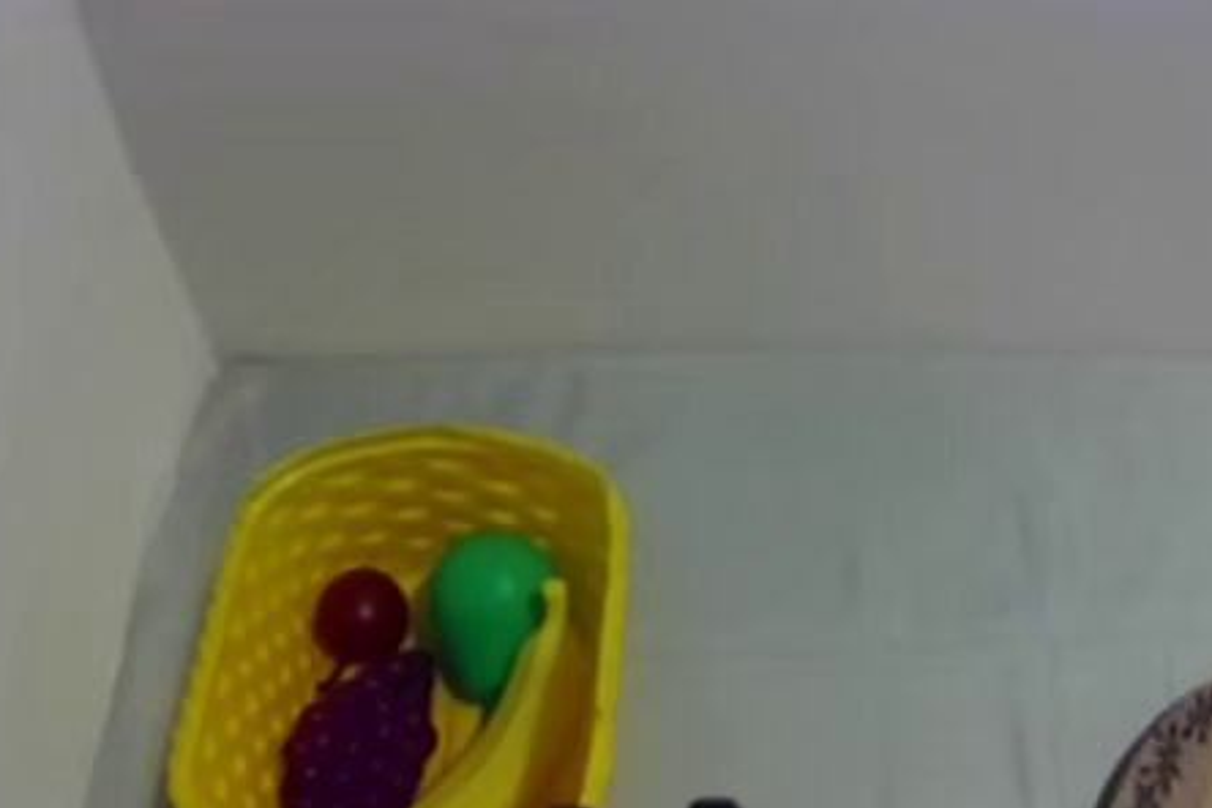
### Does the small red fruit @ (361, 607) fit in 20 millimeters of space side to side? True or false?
False

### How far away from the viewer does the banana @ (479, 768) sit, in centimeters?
About 47.2 centimeters

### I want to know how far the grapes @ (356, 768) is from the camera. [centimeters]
About 46.9 centimeters

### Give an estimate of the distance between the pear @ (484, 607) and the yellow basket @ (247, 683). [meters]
About 0.120 meters

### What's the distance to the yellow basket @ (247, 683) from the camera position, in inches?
About 18.5 inches

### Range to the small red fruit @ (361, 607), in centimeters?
About 52.7 centimeters

